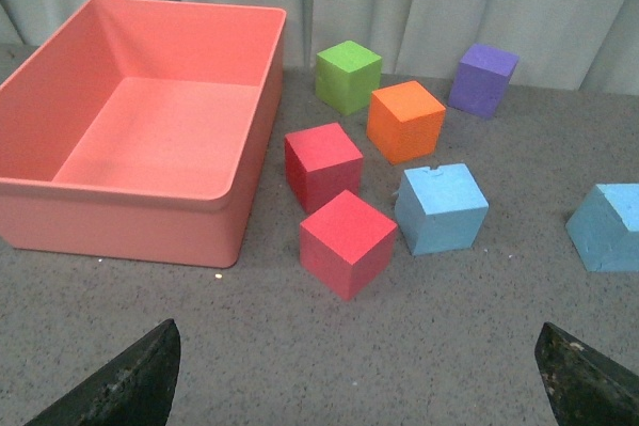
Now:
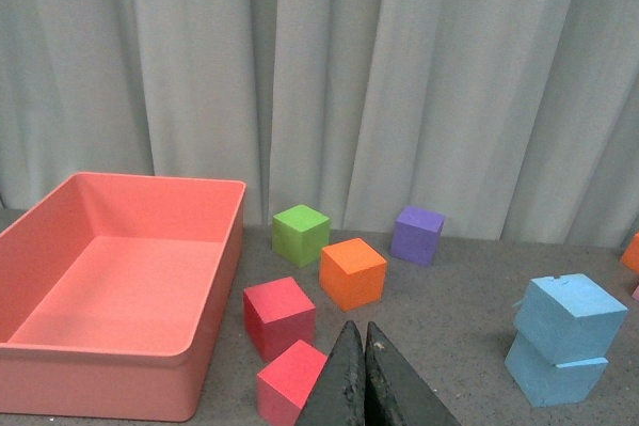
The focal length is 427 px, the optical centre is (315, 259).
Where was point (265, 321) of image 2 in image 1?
[308, 170]
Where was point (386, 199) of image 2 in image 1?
[450, 35]
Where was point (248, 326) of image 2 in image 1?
[289, 175]
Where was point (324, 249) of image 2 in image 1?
[375, 92]
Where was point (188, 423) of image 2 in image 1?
[230, 269]
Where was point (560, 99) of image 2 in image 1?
out of view
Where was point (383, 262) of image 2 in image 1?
[441, 109]
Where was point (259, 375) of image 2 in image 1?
[302, 224]
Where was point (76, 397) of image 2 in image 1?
[119, 240]
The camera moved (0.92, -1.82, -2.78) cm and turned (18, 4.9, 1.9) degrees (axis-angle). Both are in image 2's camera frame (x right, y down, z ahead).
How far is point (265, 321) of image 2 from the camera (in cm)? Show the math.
Match in image 1: (308, 170)
Lens distortion: small
With the camera's turn undone = (308, 170) rotated by (-18, -4.9, -1.9) degrees = (271, 306)
Parallax in y = 306 - 321 = -15 px
Pixels from centre = 306 - 259 = 47 px
Depth = (focal length × move down - pixels from centre × move ahead) / parallax = (427 × (-1.82) - 47 × (-2.78)) / (-15) = (-777.14 - (-130.66)) / (-15) = -646.48 / (-15) = 43.1 cm
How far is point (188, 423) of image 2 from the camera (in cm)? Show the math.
Match in image 1: (230, 269)
Lens distortion: small
With the camera's turn undone = (230, 269) rotated by (-18, -4.9, -1.9) degrees = (187, 415)
Parallax in y = 415 - 423 = -8 px, too small to triangulate
Depth by eye ≈ 39.3 cm
